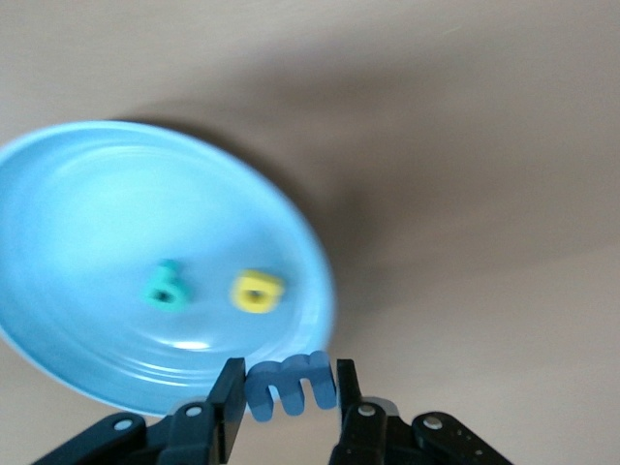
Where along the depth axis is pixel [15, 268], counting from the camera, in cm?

21.1 cm.

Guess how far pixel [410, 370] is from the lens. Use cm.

25.7 cm.

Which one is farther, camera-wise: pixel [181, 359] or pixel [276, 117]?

Pixel [181, 359].

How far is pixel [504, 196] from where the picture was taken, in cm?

19.6 cm.

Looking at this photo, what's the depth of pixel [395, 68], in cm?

16.9 cm.

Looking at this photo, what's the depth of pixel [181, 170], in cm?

18.6 cm.

